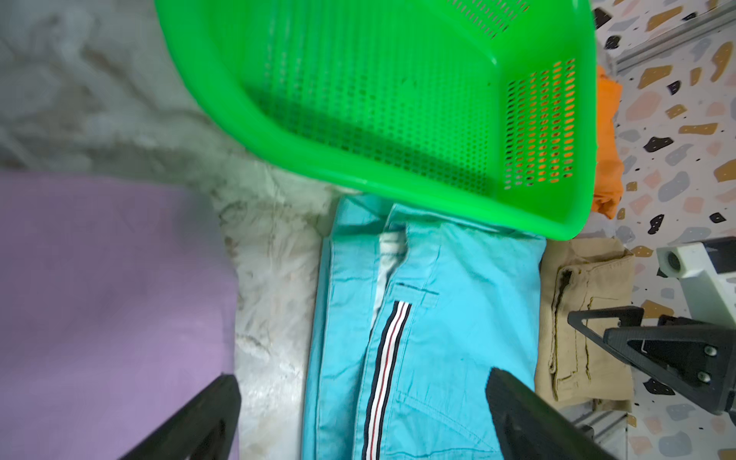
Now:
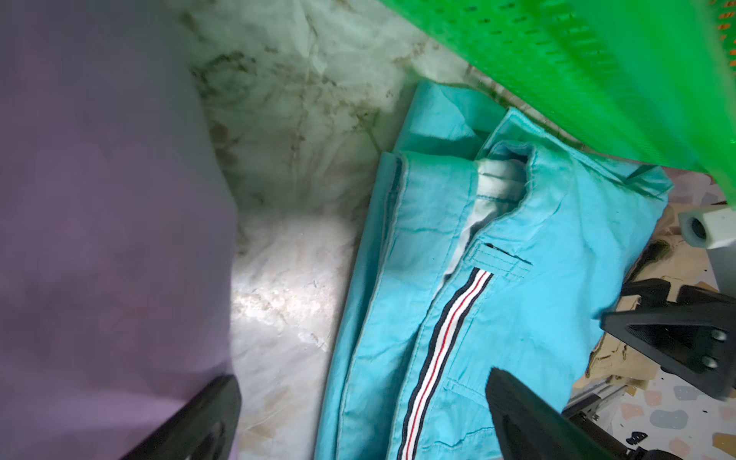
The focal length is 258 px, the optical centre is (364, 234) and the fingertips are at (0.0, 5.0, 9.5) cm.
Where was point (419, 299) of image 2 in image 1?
[360, 326]
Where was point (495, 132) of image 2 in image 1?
[389, 216]
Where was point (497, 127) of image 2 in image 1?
[389, 213]
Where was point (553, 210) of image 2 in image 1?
[435, 256]
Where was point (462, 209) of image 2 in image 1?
[372, 263]
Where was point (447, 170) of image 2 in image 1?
[358, 242]
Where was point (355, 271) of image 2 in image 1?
[316, 315]
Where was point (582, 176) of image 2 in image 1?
[459, 232]
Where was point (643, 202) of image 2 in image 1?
[516, 243]
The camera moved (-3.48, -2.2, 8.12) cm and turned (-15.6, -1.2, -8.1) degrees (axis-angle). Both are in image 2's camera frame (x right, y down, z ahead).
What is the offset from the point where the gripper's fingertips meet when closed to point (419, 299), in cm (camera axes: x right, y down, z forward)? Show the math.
In image 1: (360, 326)
Lens distortion: small
Corrected for the turn = (360, 326) rotated by (15.6, 1.2, 8.1) degrees = (358, 251)
Disparity in x = 358 - 419 = -61 px
Pixels from centre = 358 - 364 = -6 px
Depth = (focal length × move right - pixels from centre × move ahead) / disparity = (258 × (-3.48) - (-6) × 8.12) / (-61) = (-897.84 - (-48.72)) / (-61) = -849.12 / (-61) = 13.9 cm
Right of the camera ≈ 3.0 cm
Down from the camera ≈ 3.3 cm
Offset = (right, down, depth) - fingertips = (3.0, 3.3, 13.9) - (0.0, 5.0, 9.5) = (3.0, -1.7, 4.4) cm
Between the fingers? no
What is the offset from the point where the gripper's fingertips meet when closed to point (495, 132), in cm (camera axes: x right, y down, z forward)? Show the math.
In image 1: (389, 216)
Lens distortion: small
Corrected for the turn = (389, 216) rotated by (15.6, 1.2, 8.1) degrees = (404, 147)
Disparity in x = 404 - 495 = -91 px
Pixels from centre = 404 - 364 = 40 px
Depth = (focal length × move right - pixels from centre × move ahead) / disparity = (258 × (-3.48) - 40 × 8.12) / (-91) = (-897.84 - 324.8) / (-91) = -1222.64 / (-91) = 13.4 cm
Right of the camera ≈ 6.8 cm
Down from the camera ≈ -5.0 cm
Offset = (right, down, depth) - fingertips = (6.8, -5.0, 13.4) - (0.0, 5.0, 9.5) = (6.8, -10.0, 3.9) cm
Between the fingers? no
